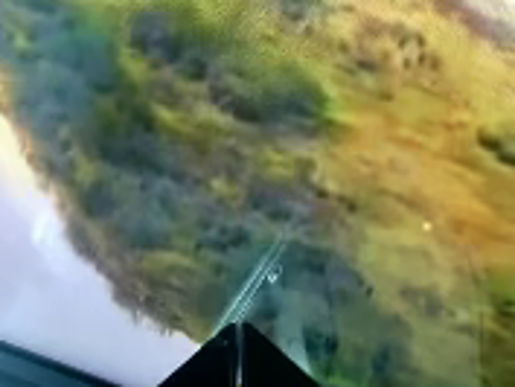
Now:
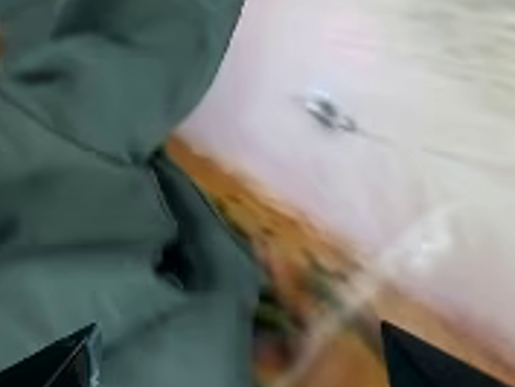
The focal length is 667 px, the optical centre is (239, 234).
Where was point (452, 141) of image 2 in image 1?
out of view
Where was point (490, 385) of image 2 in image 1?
on the gripper
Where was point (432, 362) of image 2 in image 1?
on the gripper
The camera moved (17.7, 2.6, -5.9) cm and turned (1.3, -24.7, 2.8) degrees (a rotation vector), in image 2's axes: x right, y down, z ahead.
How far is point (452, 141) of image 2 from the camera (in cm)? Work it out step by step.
Match in image 1: out of view, so can't triangulate
Depth by eye ≈ 20.3 cm
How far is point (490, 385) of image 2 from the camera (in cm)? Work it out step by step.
Match in image 1: it moves with the camera, so can't triangulate
Depth by eye ≈ 14.9 cm
